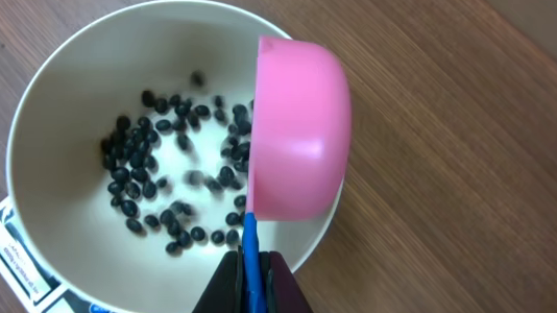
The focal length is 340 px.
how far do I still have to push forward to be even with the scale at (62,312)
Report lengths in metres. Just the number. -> 0.082
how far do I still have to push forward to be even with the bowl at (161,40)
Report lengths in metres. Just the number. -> 0.143
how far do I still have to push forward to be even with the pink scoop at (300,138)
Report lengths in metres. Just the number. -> 0.029
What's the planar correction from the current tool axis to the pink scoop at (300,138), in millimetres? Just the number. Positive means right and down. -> [15, -27]
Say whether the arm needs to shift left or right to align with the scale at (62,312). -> left
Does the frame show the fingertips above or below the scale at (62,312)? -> above
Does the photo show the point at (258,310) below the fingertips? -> yes
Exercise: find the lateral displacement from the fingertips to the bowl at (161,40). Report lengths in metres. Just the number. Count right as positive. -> -0.058
